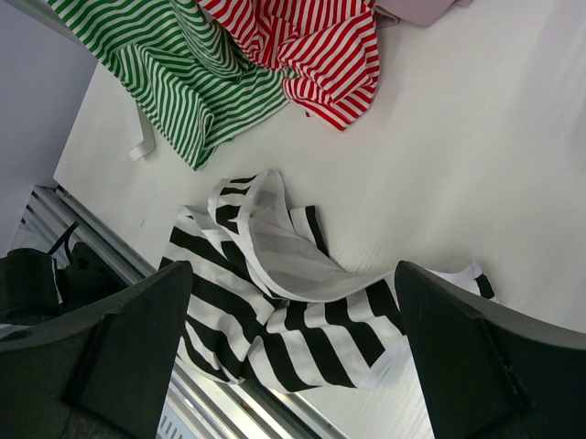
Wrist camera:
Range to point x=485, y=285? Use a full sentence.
The image puts point x=485, y=285 at a depth of 0.282 m.
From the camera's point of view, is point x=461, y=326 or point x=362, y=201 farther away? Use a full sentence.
Measured from the camera, the farther of point x=362, y=201 and point x=461, y=326 is point x=362, y=201.
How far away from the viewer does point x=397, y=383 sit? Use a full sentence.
The distance between the lens and point x=397, y=383 is 0.316 m.
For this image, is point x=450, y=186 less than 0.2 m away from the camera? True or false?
false
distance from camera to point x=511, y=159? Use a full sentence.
The distance from the camera to point x=511, y=159 is 0.296 m.
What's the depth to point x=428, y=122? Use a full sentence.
In this image, the depth of point x=428, y=122 is roughly 0.334 m.
